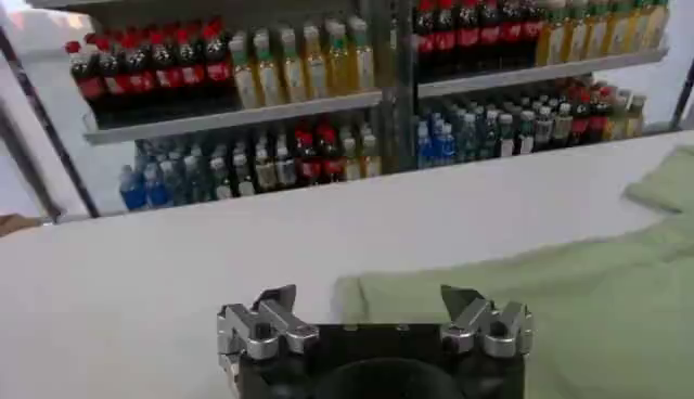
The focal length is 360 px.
[request] Depth reading at the surface at (331, 52) (inches)?
[reply] The surface at (331, 52) sits about 41.6 inches away.
[request] From the camera, how far is the surface at (544, 245) (inches)?
[reply] Its depth is about 13.1 inches.
[request] What depth does the camera see the surface at (358, 157) at (inches)?
[reply] Estimated at 47.7 inches.
[request] Which is the far one, the surface at (550, 269) or the surface at (168, 152)?
[reply] The surface at (168, 152), it's more distant.
